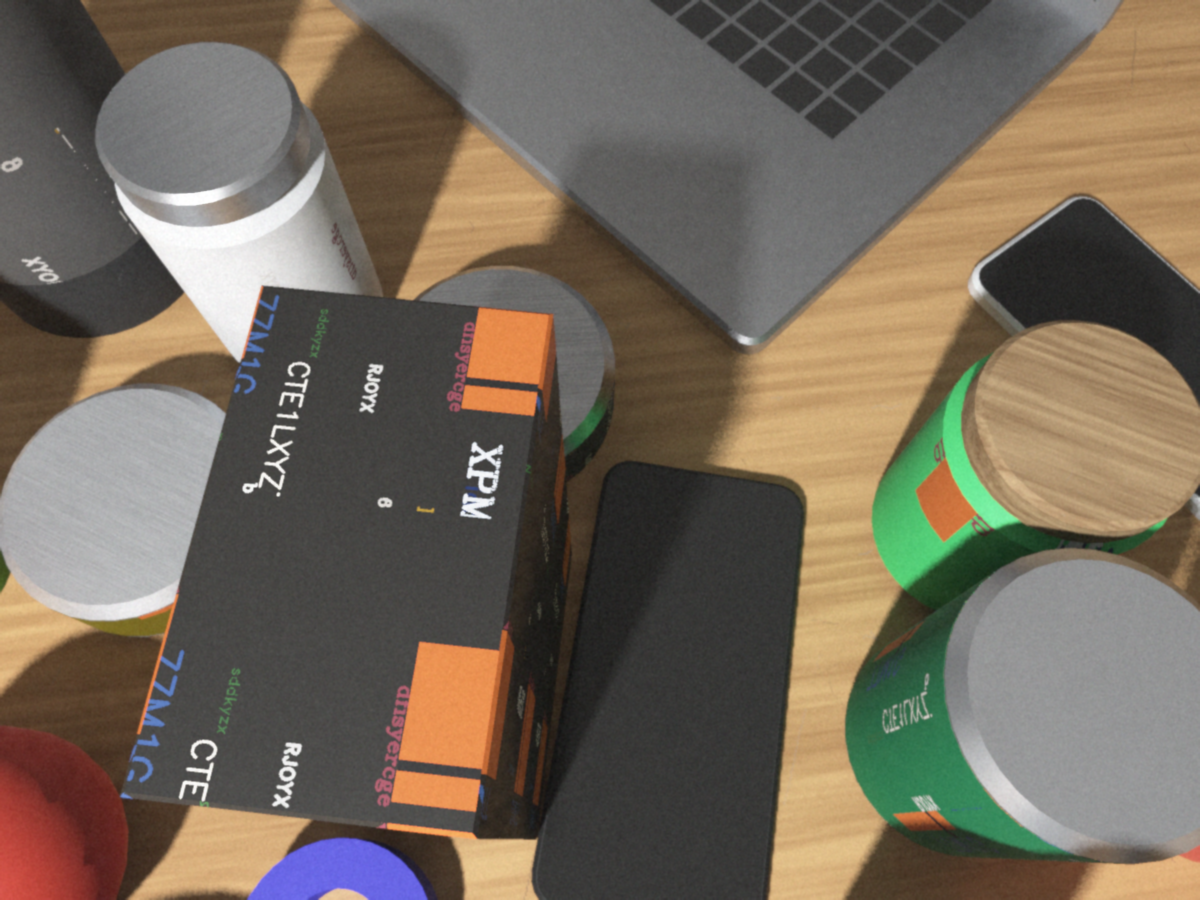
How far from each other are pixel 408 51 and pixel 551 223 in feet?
0.34

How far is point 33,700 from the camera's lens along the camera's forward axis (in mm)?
335

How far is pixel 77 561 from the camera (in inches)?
12.51

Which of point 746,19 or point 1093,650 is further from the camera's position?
point 746,19

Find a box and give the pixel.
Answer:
[372,575]

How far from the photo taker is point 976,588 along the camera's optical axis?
245mm

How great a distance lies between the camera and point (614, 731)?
12.79 inches

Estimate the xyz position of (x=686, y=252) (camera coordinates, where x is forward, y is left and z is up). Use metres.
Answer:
(0.390, -0.035, 0.079)

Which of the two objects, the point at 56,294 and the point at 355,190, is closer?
the point at 56,294

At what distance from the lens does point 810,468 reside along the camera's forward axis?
36.9 cm

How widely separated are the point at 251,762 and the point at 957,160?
0.37m

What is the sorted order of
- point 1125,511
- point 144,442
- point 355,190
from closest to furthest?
1. point 1125,511
2. point 144,442
3. point 355,190

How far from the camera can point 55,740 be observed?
11.48 inches

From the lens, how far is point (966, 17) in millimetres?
437

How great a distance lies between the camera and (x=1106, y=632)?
23.6cm

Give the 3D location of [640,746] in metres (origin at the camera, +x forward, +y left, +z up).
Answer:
(0.323, -0.013, -0.098)

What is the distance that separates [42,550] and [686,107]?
30.1 centimetres

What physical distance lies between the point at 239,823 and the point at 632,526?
16.5cm
